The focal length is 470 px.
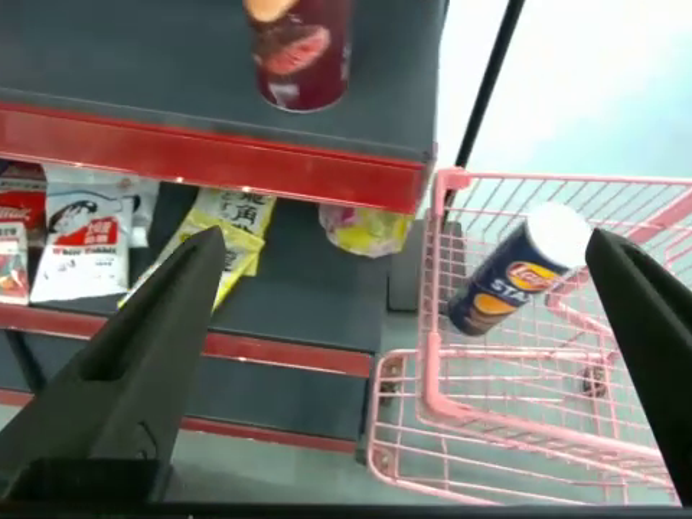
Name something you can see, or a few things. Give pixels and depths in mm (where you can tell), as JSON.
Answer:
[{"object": "blue can", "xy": [521, 270], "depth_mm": 460}, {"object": "cart", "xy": [586, 182]}]

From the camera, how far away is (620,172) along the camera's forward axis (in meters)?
1.61

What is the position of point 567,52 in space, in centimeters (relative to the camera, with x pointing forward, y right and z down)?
(188.5, 90.0, -84.1)

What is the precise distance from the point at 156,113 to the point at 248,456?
36.27 inches

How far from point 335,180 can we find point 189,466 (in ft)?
3.10

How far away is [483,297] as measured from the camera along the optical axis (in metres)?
0.52

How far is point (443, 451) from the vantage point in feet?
3.52

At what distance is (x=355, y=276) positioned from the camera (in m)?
0.73

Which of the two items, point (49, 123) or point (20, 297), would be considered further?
point (20, 297)

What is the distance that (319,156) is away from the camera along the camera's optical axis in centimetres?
32.1

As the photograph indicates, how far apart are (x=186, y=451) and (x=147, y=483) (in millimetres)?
1122

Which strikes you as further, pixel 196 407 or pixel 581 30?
pixel 581 30

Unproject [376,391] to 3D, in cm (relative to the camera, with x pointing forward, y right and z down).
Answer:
(100.3, 6.7, 28.0)

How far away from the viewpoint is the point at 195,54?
363mm

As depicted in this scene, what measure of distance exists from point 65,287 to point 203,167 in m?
0.48

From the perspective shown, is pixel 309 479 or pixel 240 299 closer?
pixel 240 299

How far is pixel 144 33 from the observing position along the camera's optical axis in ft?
1.23

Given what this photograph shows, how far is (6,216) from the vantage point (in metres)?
0.71
